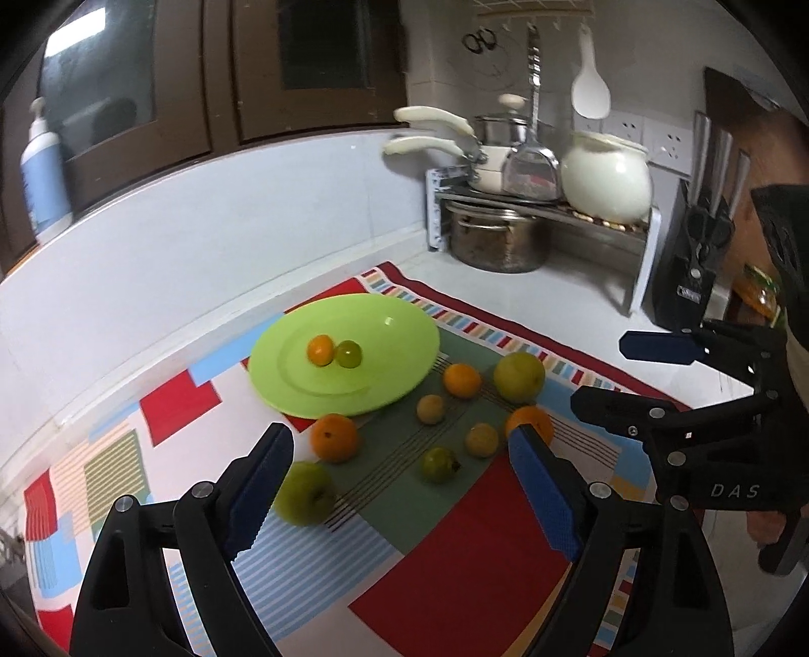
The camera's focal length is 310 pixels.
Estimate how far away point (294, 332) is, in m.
0.386
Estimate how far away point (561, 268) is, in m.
0.528
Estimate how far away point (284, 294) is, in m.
0.418
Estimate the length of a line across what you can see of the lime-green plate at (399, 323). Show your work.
Actual span ≈ 21.8 cm
Edges: (247, 372), (440, 340)
Span in the image = √((440 − 247)² + (372 − 340)²) = 196 px
